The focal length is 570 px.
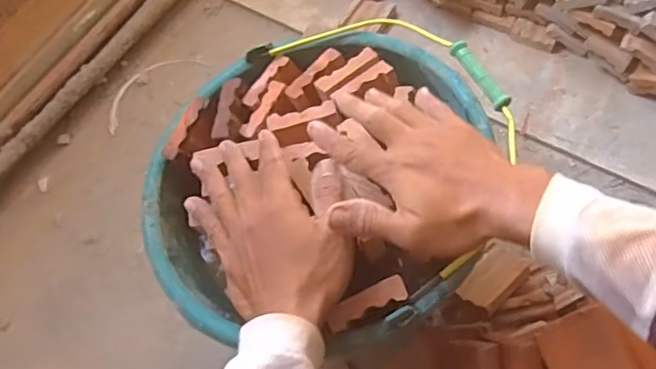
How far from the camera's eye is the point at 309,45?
0.555 m

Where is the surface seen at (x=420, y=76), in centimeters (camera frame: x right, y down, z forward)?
(9.1, -10.4, 54.0)

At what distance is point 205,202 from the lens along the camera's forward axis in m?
0.479

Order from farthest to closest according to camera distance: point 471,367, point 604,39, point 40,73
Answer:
point 40,73
point 604,39
point 471,367

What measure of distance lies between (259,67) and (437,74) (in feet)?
0.563

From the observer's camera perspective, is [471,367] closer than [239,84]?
Yes

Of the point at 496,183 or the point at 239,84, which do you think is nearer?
the point at 496,183

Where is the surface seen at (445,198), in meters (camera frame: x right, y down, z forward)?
(0.079, 0.009, 0.377)

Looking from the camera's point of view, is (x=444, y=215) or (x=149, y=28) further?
(x=149, y=28)

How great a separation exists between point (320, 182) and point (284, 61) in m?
0.173

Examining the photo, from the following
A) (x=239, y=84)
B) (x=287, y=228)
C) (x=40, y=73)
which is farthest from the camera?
(x=40, y=73)

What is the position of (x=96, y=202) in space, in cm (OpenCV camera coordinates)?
(-29.8, 1.9, 82.4)

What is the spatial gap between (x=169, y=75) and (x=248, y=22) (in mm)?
136

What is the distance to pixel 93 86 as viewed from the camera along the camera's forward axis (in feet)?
2.725

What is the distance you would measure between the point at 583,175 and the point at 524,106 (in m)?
0.120

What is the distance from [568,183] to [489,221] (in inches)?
2.29

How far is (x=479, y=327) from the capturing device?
0.533 metres

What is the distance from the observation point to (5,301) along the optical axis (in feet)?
2.528

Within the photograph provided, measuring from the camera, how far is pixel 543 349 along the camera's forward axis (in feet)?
1.519

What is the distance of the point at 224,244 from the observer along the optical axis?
456 mm

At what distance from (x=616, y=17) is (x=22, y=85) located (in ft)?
2.574

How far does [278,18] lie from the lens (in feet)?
2.788

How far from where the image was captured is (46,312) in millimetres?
761
